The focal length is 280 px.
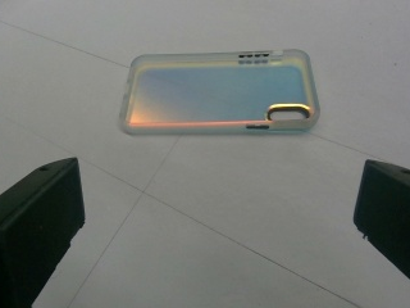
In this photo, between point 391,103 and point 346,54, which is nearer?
point 391,103

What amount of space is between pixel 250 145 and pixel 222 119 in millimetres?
31

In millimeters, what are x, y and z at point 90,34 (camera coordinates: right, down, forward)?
(-117, -122, 277)

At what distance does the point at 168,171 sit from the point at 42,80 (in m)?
0.158

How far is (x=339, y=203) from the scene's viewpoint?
179 millimetres

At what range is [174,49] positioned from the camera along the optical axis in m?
0.256

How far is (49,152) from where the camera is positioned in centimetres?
21.4

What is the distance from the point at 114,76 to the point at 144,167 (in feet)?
0.323

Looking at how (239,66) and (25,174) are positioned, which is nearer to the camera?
(25,174)

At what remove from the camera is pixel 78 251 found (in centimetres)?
17.6

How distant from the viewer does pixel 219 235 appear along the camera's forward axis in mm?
175

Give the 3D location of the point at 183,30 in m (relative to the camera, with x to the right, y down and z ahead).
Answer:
(-0.021, -0.119, 0.267)

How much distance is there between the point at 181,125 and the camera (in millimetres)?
216

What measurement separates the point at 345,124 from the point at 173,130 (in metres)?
0.126

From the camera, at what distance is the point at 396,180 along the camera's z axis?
79mm

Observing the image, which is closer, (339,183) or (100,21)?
(339,183)

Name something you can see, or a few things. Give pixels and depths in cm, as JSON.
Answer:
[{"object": "case", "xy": [218, 93], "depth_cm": 22.8}]

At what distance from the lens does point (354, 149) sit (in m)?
0.196
